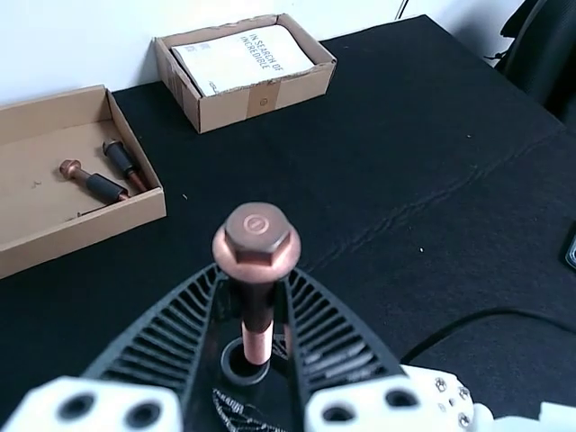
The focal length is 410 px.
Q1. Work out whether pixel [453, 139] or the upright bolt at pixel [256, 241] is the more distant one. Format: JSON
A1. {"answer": "pixel [453, 139]"}

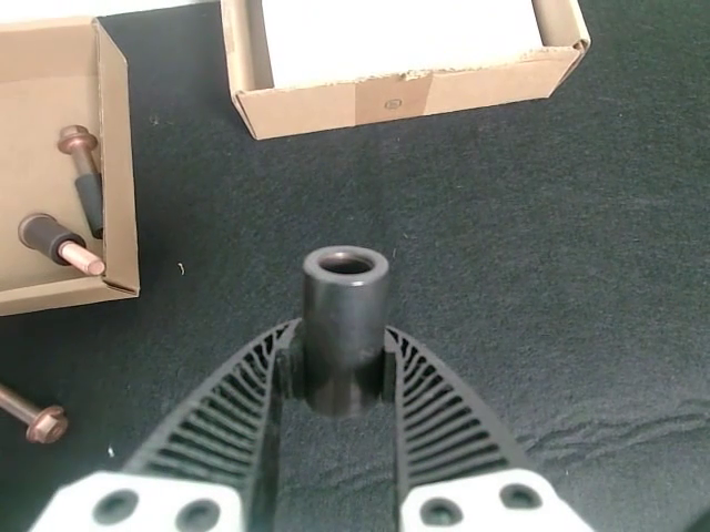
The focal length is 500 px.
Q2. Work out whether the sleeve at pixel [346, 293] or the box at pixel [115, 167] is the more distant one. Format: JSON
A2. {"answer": "box"}

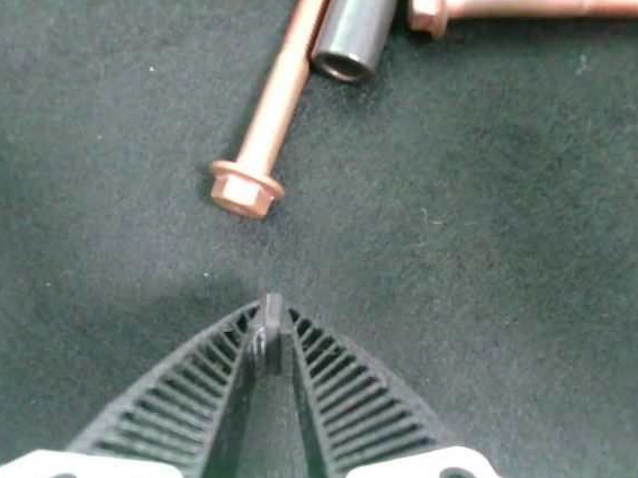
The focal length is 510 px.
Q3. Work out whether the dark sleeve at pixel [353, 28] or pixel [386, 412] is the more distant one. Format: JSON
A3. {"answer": "dark sleeve at pixel [353, 28]"}

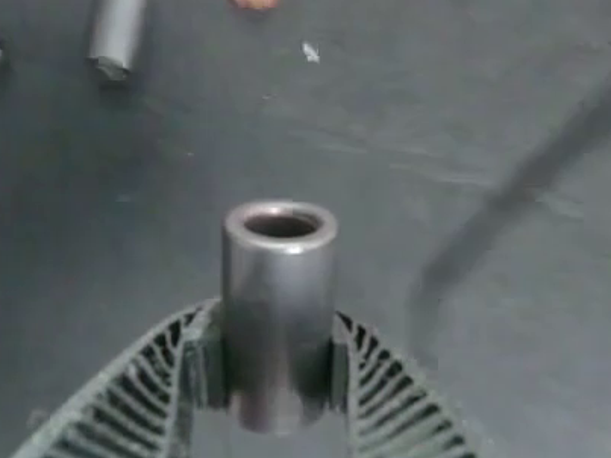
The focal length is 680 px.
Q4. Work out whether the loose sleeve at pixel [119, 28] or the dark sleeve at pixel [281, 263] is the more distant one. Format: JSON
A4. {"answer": "loose sleeve"}

